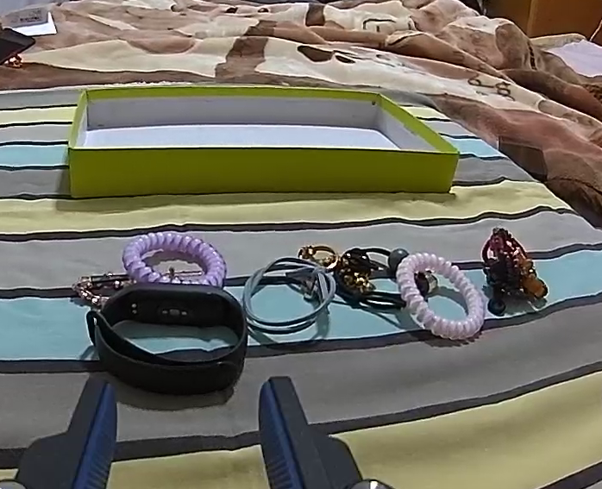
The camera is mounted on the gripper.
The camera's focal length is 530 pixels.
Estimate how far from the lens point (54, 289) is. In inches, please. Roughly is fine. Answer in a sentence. Measured from the camera, point (54, 289) is 9 inches away.
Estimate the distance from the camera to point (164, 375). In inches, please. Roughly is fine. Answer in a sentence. The camera's distance to point (164, 375) comes out to 7 inches.
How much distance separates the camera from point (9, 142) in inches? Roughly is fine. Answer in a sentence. In camera coordinates, point (9, 142) has a depth of 15 inches.
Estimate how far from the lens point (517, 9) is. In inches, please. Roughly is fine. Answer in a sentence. The photo places point (517, 9) at a depth of 80 inches.
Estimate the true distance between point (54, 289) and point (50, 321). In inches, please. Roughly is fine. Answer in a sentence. The real-world distance between point (54, 289) and point (50, 321) is approximately 1 inch.
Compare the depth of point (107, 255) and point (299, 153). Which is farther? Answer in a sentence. Between point (107, 255) and point (299, 153), the greater distance from the camera belongs to point (299, 153).
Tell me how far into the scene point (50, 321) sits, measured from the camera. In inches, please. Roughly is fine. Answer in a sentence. The estimated depth of point (50, 321) from the camera is 9 inches.
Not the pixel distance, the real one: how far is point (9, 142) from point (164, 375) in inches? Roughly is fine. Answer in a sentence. The segment joining point (9, 142) and point (164, 375) has a length of 12 inches.
